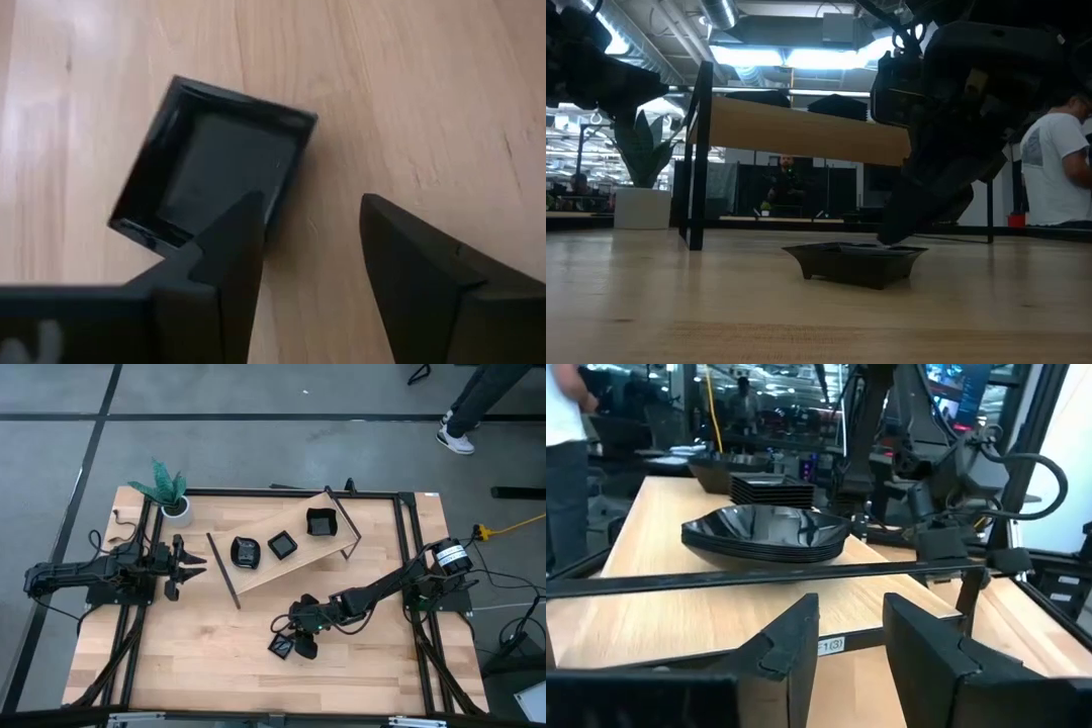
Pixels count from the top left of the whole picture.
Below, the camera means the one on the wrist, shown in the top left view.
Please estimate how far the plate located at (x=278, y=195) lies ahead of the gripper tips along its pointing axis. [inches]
0.6

